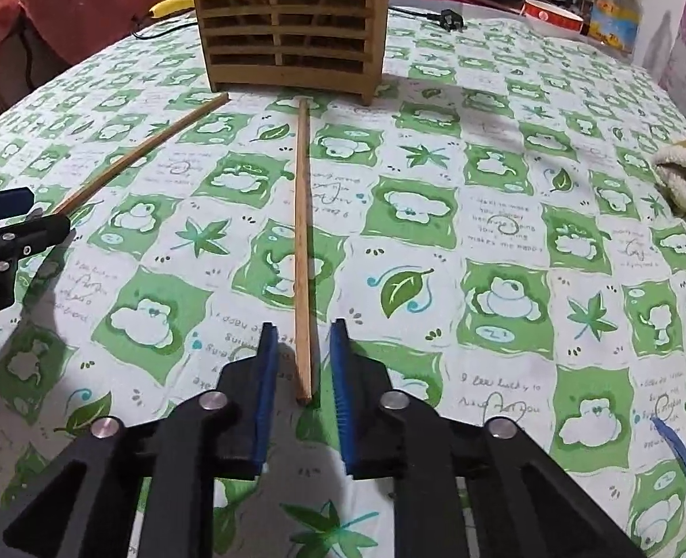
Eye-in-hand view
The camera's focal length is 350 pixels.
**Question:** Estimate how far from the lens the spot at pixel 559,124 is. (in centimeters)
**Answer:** 23.2 centimeters

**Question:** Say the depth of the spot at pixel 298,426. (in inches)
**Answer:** 4.4 inches

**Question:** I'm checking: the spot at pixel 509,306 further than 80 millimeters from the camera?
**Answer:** yes

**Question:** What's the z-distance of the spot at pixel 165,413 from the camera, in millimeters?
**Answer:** 110 millimeters

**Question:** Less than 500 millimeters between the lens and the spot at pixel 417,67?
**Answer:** yes

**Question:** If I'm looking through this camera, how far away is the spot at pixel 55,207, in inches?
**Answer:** 6.7 inches

